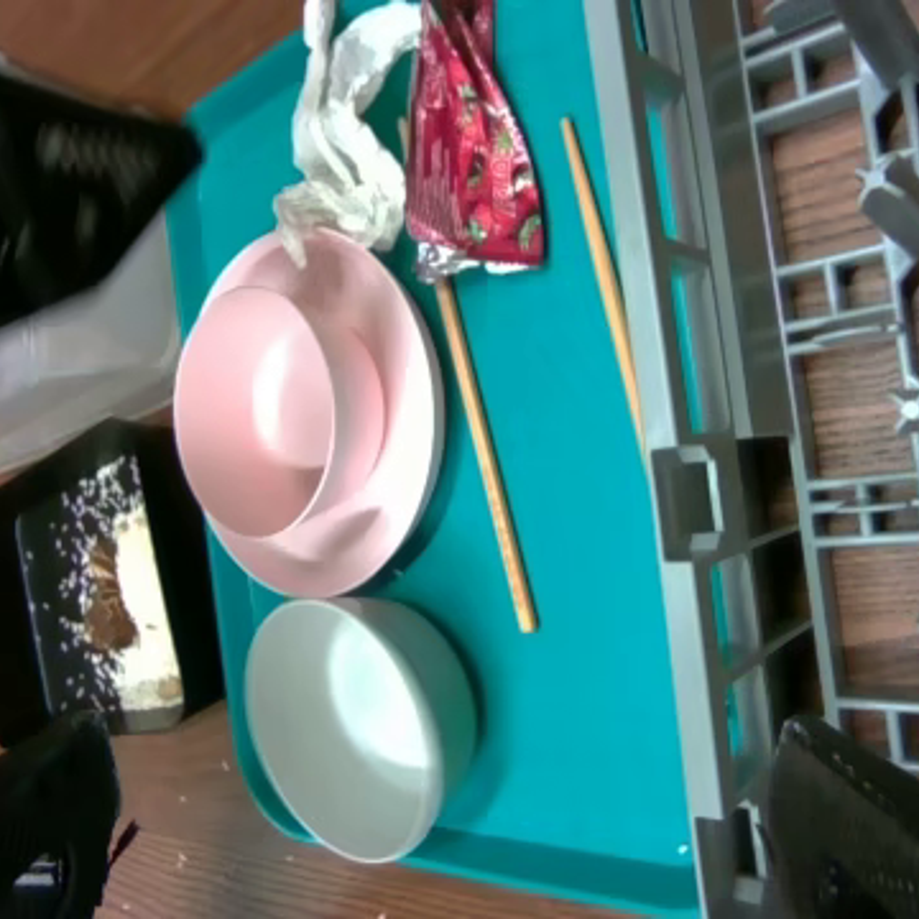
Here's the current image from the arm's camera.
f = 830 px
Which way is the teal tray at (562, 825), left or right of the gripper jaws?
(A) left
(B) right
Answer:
(B)
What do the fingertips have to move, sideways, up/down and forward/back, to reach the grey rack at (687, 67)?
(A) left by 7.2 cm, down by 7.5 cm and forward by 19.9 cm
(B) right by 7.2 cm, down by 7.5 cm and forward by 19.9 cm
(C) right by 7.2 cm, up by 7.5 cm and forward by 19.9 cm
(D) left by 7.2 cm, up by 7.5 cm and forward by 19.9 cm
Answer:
(C)
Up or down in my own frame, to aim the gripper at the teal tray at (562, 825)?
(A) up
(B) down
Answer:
(B)
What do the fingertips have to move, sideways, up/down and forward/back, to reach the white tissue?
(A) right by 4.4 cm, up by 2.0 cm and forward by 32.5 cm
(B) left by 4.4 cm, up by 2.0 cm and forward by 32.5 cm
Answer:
(B)
